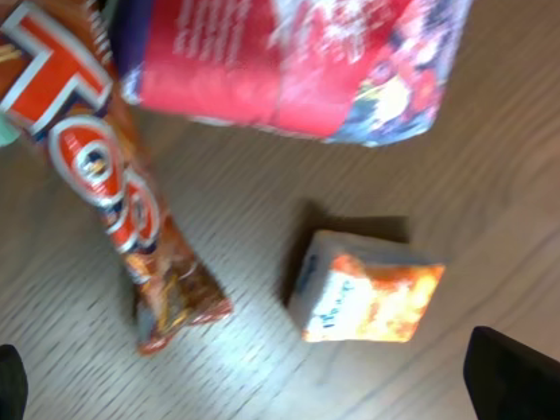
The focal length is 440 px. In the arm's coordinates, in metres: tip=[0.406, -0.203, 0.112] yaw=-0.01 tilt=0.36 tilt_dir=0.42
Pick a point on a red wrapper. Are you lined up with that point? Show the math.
Red wrapper: at (8, 27)
Going straight down, the gripper lands at: (162, 244)
Gap right in the picture ~ -0.043 m
Gap up in the picture ~ 0.075 m
Picture right, in the arm's axes = (cos(yaw), sin(yaw)) = (cos(-0.01), sin(-0.01)) = (1.000, -0.010)
Picture up, in the arm's axes = (-sin(yaw), cos(yaw)) = (0.010, 1.000)
Move = gap right * picture right + gap up * picture up = -0.043 * (1.000, -0.010) + 0.075 * (0.010, 1.000) = (-0.042, 0.075) m
Target = tip + move = (0.406, -0.203) + (-0.042, 0.075) = (0.364, -0.128) m
Length of the move = sqrt((-0.042)**2 + 0.075**2) = 0.086 m
Lined up (within 0.02 m)? 0.086 >= 0.02, so no
